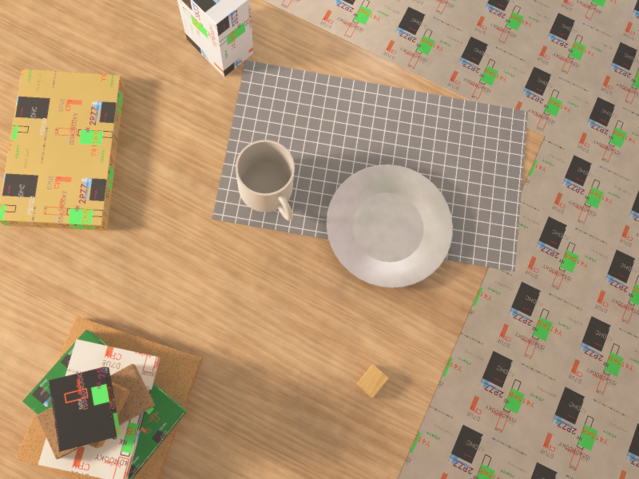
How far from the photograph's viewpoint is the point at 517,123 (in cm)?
110.3

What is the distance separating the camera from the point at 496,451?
1.854 meters

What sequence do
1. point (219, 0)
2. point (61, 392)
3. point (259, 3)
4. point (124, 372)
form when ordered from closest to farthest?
point (61, 392)
point (124, 372)
point (219, 0)
point (259, 3)

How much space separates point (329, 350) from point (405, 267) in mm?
182

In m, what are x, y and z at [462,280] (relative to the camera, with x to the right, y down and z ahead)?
(0.235, 0.068, 1.029)

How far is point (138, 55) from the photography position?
1084mm

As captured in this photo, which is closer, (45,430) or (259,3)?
(45,430)

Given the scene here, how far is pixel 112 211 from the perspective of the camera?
1014 mm

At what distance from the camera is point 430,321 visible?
1.009 m

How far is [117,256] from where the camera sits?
0.997 metres

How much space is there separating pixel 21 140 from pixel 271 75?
42.4cm

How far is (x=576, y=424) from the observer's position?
1890 mm

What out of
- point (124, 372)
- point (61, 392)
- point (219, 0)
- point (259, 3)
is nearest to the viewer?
point (61, 392)

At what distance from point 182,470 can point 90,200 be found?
1.435ft

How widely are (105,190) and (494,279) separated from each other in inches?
53.21

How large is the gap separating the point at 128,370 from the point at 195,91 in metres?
0.488

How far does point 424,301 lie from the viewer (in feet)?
3.333

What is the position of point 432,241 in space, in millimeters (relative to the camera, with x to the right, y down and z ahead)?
(186, 3, 1028)

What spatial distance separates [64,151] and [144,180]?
131mm

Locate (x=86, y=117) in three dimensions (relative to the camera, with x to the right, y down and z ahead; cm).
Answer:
(-37.9, -19.8, 101.4)

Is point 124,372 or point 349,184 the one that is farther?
point 349,184

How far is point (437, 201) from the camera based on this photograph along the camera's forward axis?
1040 mm
